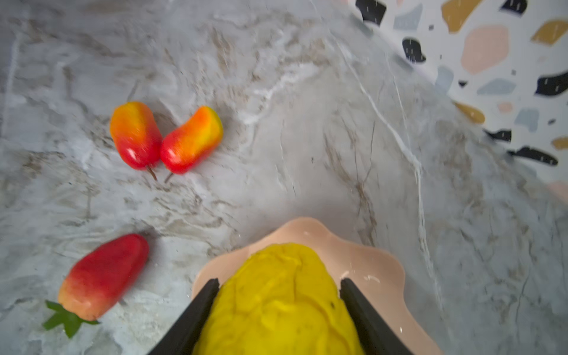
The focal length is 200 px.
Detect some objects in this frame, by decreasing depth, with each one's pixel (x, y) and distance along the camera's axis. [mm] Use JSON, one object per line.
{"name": "red yellow mango", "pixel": [187, 145], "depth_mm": 218}
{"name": "red yellow mango", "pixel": [136, 135], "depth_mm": 213}
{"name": "pink plate", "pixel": [376, 273], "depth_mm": 203}
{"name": "red strawberry", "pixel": [98, 280], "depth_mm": 180}

